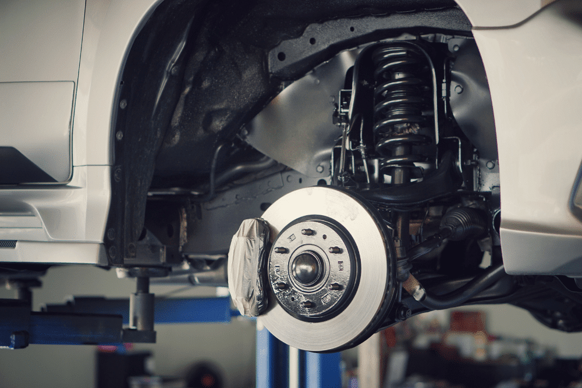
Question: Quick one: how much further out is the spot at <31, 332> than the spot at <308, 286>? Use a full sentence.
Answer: The distance from the camera to the spot at <31, 332> minus the distance to the spot at <308, 286> comes out to 1.9ft.

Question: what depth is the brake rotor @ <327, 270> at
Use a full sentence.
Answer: The brake rotor @ <327, 270> lies at roughly 5.6ft from the camera.

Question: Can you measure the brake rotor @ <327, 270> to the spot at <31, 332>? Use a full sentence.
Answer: Between the brake rotor @ <327, 270> and the spot at <31, 332>, the distance is 3.2ft.

